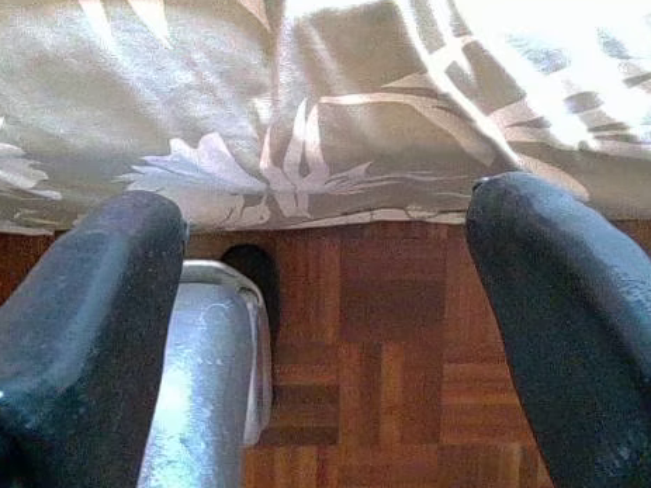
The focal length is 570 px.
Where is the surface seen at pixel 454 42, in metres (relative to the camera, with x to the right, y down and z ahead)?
(0.056, -0.088, 0.249)

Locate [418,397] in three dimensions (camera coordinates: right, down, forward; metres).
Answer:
(0.118, 0.197, 0.712)

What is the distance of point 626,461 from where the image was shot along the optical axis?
6.0 centimetres

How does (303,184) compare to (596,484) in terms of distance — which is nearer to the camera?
(596,484)

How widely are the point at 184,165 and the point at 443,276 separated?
0.48 m

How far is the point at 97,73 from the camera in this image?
244mm

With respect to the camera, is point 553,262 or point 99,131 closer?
point 553,262

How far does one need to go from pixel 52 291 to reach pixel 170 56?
0.668 ft

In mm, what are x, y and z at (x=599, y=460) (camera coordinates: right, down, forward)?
(32, 25, 63)

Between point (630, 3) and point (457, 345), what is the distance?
0.52 meters

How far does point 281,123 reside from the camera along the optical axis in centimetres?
26.7

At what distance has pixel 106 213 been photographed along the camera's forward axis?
7.9 centimetres

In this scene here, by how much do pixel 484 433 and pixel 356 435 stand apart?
171 millimetres

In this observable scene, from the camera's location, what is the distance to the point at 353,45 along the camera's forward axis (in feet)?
0.81

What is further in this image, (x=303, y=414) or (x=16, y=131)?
(x=303, y=414)

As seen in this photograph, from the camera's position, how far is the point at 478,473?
0.73 m

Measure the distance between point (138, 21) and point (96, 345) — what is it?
0.21m

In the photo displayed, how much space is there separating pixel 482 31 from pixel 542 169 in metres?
0.09

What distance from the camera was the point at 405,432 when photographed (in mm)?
713

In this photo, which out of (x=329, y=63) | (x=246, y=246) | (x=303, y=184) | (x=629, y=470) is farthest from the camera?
(x=246, y=246)

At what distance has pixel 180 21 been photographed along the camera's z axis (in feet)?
0.78

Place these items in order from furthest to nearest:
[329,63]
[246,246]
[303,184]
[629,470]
1. [246,246]
2. [303,184]
3. [329,63]
4. [629,470]

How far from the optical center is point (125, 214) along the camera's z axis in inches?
3.12
